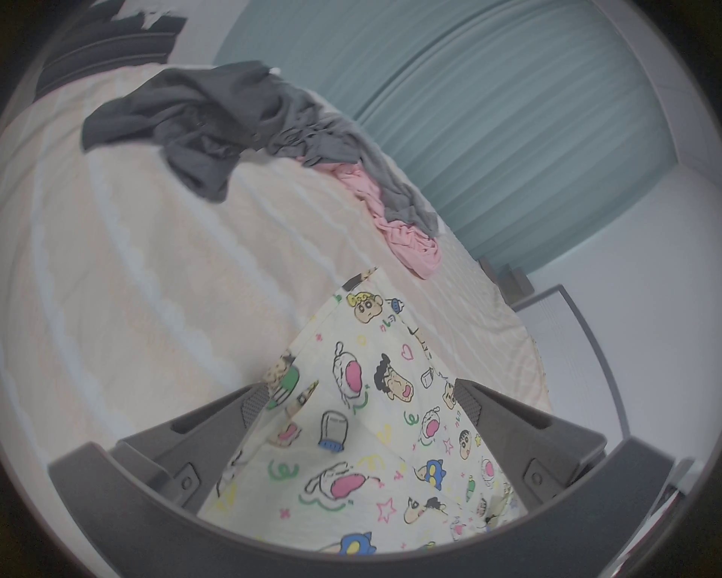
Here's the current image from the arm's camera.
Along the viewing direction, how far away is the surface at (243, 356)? I'd say 12.6 cm.
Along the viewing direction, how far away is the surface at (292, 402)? I'd say 12.7 cm.
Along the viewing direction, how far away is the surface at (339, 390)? I'd say 15.8 cm.
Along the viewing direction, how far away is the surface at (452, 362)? I'd say 31.9 cm.
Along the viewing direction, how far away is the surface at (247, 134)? I'd say 18.9 cm.
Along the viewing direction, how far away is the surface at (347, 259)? I'd say 26.2 cm.
